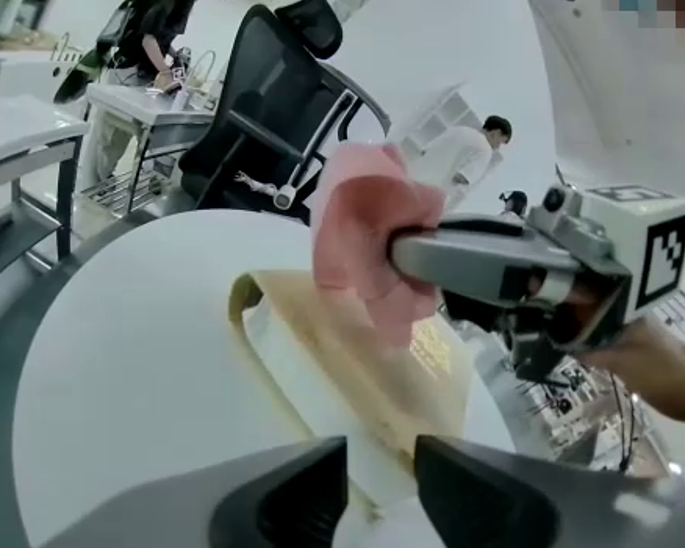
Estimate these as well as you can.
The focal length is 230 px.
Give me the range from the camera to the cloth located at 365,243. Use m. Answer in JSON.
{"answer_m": 0.128}
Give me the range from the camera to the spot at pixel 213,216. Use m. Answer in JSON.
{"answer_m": 0.233}
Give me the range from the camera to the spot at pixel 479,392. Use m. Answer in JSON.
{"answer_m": 0.322}
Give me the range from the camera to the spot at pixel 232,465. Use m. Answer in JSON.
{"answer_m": 0.058}
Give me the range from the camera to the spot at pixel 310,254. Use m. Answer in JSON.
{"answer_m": 0.301}
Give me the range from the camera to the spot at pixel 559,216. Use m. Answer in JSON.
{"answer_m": 0.119}
